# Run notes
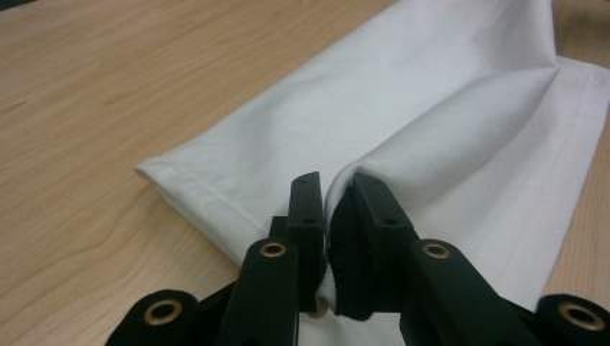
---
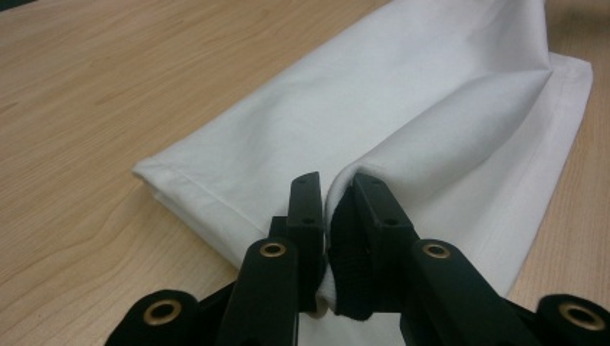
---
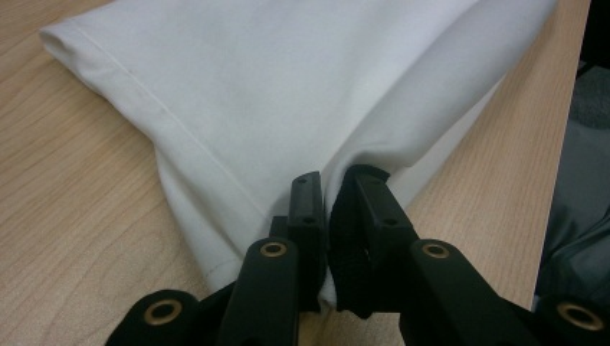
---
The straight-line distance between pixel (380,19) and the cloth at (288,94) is 0.085 m.
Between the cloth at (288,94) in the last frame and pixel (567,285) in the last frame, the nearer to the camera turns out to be the cloth at (288,94) in the last frame.
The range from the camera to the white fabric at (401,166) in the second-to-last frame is 0.127 m.
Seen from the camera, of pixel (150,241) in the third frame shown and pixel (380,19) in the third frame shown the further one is pixel (380,19) in the third frame shown.
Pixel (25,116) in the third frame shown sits 0.132 m from the camera.
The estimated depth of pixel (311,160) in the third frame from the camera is 0.117 m.
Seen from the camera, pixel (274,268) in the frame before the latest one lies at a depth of 0.064 m.
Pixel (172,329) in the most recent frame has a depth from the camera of 0.051 m.
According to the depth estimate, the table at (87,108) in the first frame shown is 0.238 m from the camera.
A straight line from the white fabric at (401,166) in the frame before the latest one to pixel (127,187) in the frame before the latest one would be 0.162 m long.
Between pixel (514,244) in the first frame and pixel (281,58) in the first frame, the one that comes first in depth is pixel (514,244) in the first frame.
